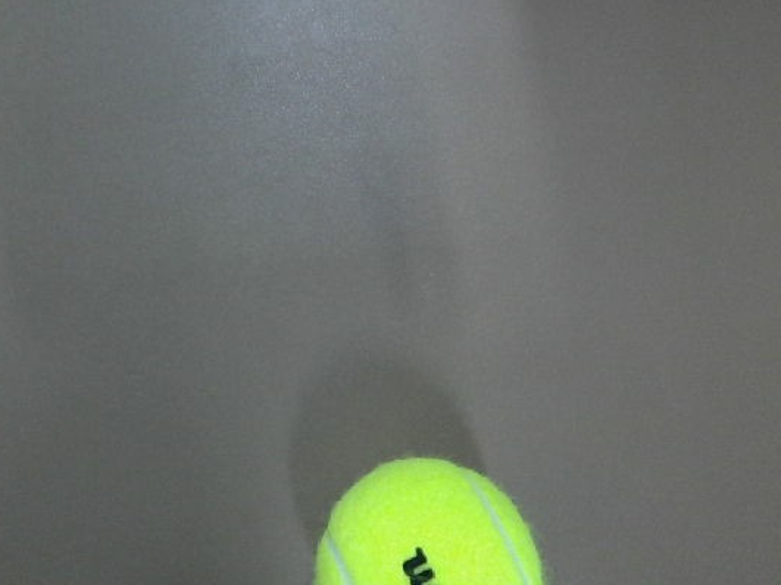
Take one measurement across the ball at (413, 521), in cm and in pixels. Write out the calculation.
Real size ≈ 5.9 cm
Edges: (328, 521), (524, 521)
Size in pixels = 524 - 328 = 196 px
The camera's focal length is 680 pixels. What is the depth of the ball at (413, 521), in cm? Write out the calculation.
Distance = focal length * real size / size in pixels = 680 * 5.9 / 196 = 20.5 cm
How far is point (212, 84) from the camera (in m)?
0.27
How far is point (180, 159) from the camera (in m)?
0.26
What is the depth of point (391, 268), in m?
0.26
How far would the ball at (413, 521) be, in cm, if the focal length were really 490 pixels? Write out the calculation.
Distance = focal length * real size / size in pixels = 490 * 5.9 / 196 = 14.8 cm
